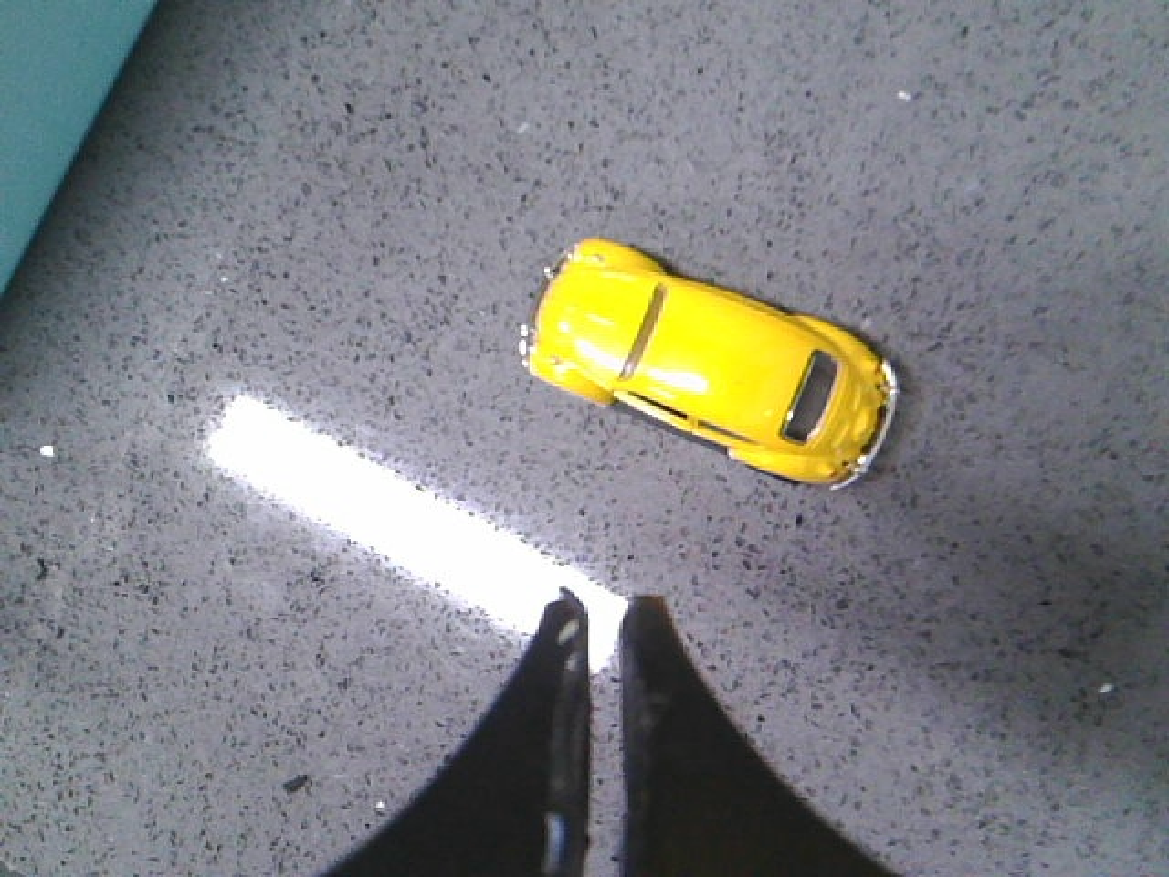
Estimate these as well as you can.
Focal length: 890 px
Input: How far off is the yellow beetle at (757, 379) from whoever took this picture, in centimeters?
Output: about 24.4 centimeters
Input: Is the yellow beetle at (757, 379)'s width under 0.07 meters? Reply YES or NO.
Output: YES
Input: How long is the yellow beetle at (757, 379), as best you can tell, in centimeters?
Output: about 10.9 centimeters
